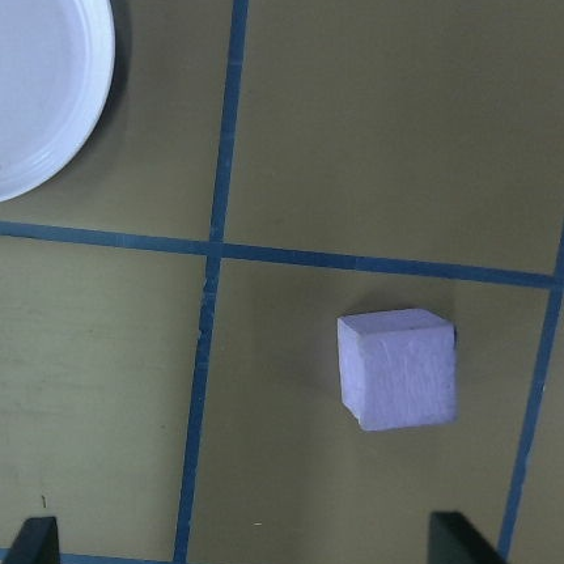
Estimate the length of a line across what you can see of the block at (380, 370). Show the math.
Physical span ≈ 7.6 cm
Edge pixels: (340, 373), (455, 365)
Span in pixels = √((455 − 340)² + (373 − 365)²) = 115 px
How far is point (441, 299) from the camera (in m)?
0.42
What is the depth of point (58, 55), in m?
0.39
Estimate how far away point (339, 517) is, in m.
0.45
